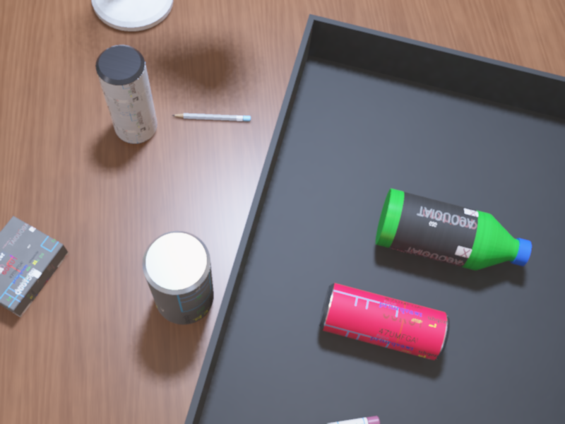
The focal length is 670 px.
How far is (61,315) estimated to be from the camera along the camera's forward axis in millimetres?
744

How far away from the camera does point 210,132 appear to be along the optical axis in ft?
2.79

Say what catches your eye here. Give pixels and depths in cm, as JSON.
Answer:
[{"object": "can", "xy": [179, 276], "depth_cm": 64.4}, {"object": "box", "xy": [25, 263], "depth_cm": 73.6}, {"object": "pencil", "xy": [214, 116], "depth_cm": 85.3}]

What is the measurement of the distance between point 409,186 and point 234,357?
11.87 inches

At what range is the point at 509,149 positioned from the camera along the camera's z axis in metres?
0.86

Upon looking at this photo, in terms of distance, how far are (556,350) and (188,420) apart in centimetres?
42.2

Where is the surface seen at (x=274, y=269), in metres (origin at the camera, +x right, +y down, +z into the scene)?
(-0.009, 0.067, 0.779)

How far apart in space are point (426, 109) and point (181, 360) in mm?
448

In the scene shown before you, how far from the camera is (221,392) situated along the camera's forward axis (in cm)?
71.8

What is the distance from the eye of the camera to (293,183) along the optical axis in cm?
82.6

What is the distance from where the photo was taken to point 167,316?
0.72 m

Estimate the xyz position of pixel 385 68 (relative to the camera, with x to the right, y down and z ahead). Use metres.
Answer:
(0.138, -0.190, 0.890)

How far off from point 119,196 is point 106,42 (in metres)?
0.23

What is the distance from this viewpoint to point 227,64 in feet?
2.94

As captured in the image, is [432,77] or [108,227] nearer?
[108,227]

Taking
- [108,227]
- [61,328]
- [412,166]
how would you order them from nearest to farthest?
[61,328]
[108,227]
[412,166]

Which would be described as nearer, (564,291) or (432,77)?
(564,291)

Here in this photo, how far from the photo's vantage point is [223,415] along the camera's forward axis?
70.9cm
